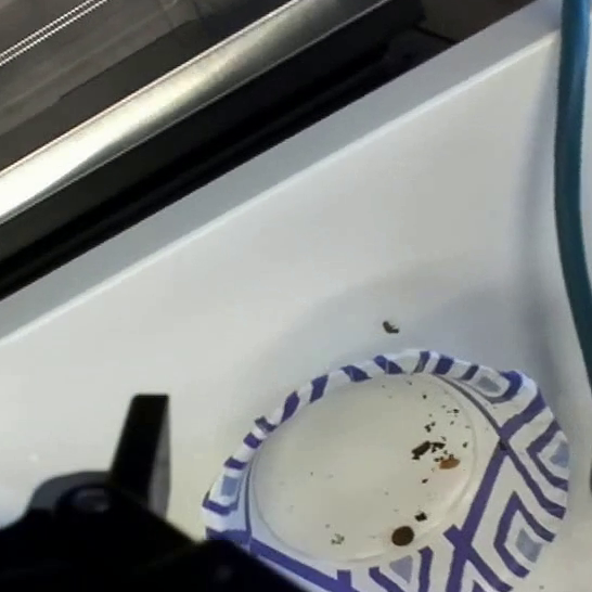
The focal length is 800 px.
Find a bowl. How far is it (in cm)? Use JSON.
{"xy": [391, 485], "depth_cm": 34.7}
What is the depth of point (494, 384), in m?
0.29
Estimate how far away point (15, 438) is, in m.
0.32
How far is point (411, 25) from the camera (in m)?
0.34
